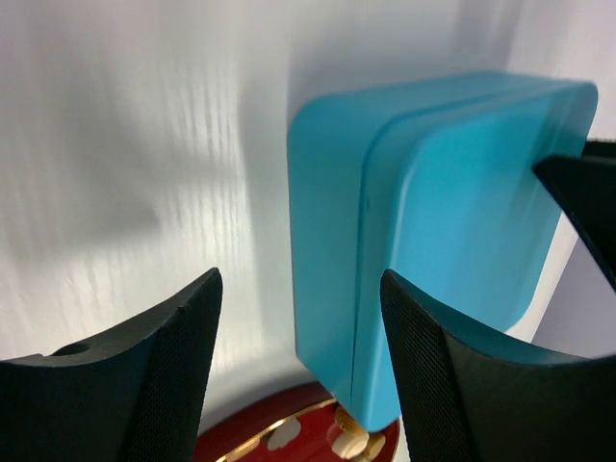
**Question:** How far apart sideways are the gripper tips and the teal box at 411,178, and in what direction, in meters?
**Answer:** right 0.040

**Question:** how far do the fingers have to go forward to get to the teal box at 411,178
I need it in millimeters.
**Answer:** 20

